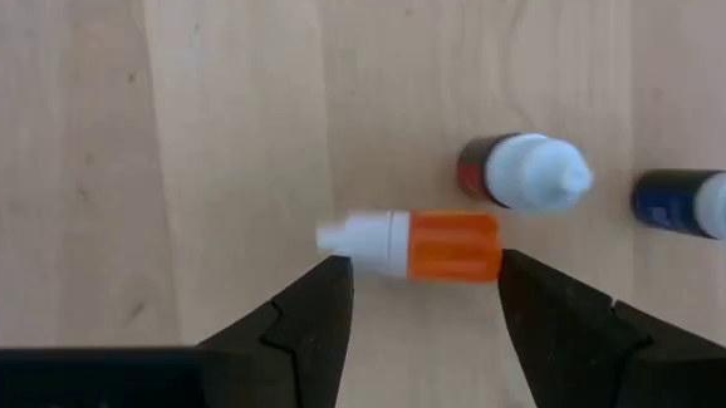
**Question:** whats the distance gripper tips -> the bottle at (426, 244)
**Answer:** 0.7in

